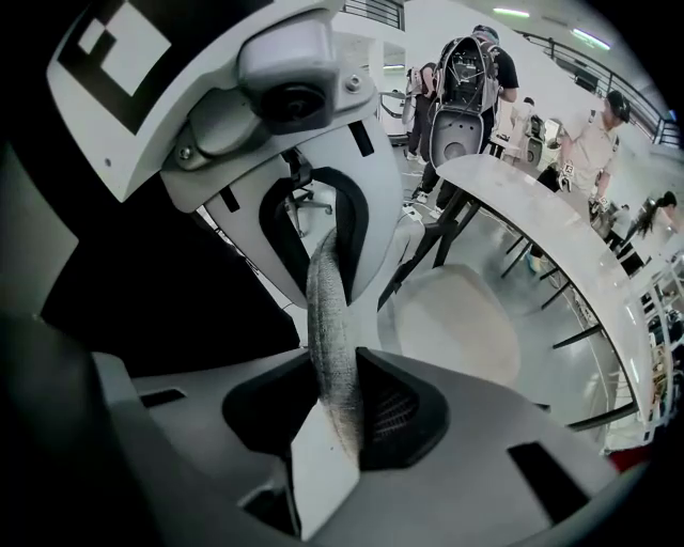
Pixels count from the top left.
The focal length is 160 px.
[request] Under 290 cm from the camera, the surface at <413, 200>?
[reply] Yes
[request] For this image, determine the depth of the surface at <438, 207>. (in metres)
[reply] 1.302 m from the camera.
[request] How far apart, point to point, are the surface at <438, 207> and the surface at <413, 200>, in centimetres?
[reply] Looks like 30.9 cm.
